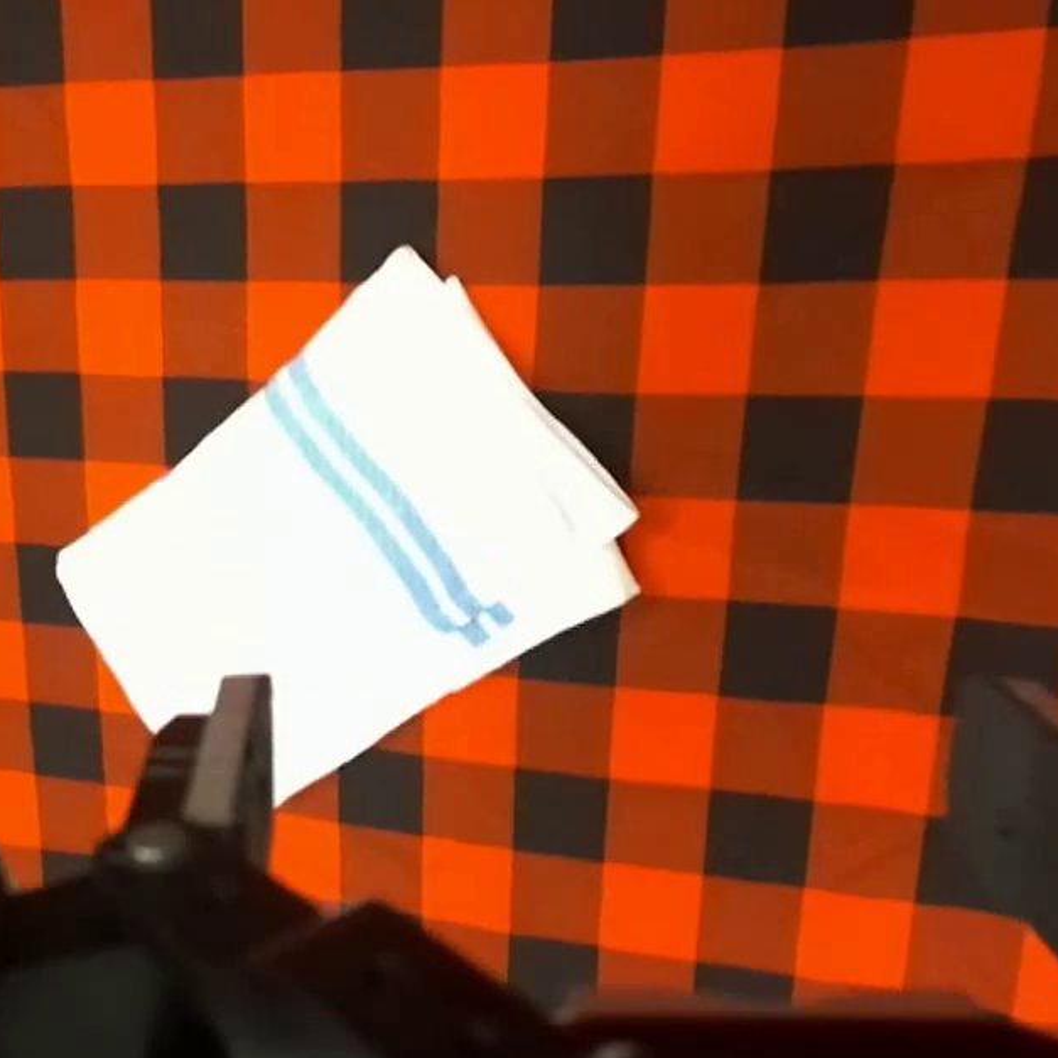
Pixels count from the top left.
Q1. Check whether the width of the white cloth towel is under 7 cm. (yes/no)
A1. No

